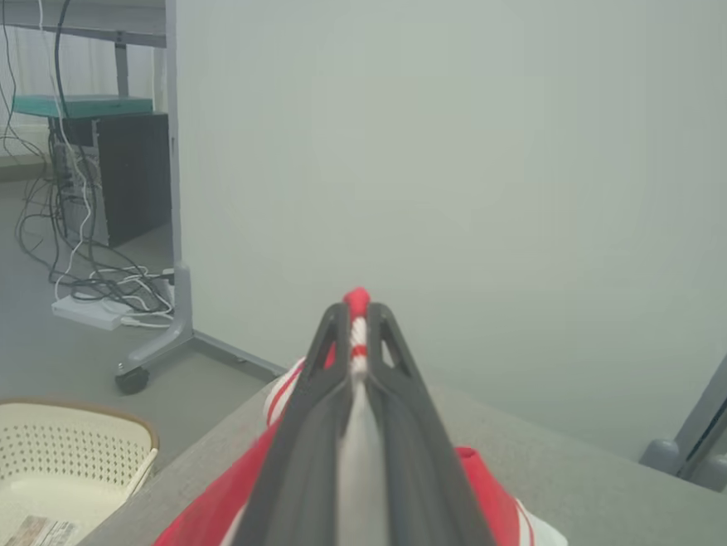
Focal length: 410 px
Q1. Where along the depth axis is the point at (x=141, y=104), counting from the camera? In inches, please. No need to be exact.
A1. 58

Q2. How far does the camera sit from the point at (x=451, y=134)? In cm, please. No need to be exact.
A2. 59

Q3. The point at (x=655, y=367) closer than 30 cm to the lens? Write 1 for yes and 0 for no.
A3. 0

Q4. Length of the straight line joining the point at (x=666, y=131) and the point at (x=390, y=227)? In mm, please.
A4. 385

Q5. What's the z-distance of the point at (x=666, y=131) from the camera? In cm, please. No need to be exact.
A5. 48

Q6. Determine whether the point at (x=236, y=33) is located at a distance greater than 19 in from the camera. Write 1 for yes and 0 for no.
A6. 1

